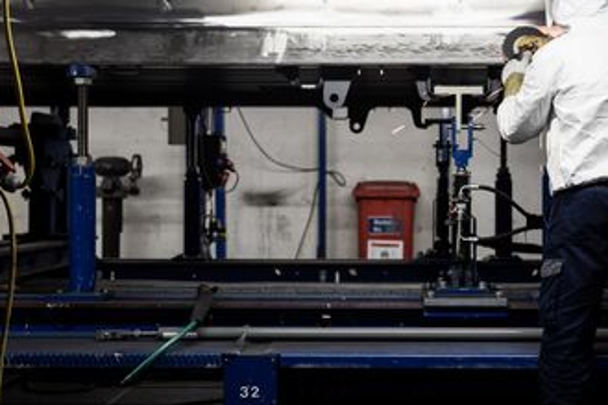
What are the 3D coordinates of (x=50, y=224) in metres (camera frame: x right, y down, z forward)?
(-1.73, 0.15, 6.27)

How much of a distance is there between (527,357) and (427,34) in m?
1.82

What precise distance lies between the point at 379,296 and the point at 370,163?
5.04 metres

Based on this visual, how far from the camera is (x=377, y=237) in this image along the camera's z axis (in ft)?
28.4

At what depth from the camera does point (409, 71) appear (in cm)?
502

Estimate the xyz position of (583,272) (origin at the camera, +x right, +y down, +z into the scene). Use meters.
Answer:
(1.07, 0.27, 3.33)

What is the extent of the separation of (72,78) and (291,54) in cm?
119

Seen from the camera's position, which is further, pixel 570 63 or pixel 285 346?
pixel 285 346

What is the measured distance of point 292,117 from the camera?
9.64m

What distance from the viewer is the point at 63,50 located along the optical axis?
4783 millimetres

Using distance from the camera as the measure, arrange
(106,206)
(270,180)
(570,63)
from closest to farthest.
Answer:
(570,63), (106,206), (270,180)

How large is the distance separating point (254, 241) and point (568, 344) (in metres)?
6.43

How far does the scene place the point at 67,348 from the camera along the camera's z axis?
4.02 m

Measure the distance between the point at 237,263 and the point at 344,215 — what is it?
12.8 ft

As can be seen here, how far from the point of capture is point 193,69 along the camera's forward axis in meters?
5.05

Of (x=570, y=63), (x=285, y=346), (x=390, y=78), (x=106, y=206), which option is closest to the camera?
(x=570, y=63)

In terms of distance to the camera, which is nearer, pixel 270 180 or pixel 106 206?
pixel 106 206

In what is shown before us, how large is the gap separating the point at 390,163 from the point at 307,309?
5271 millimetres

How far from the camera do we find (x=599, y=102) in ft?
10.9

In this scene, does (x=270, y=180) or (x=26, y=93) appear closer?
(x=26, y=93)

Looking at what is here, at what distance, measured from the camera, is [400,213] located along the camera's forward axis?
344 inches

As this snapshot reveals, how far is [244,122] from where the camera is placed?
31.4 ft

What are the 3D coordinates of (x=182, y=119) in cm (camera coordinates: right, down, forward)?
(-120, -83, 889)
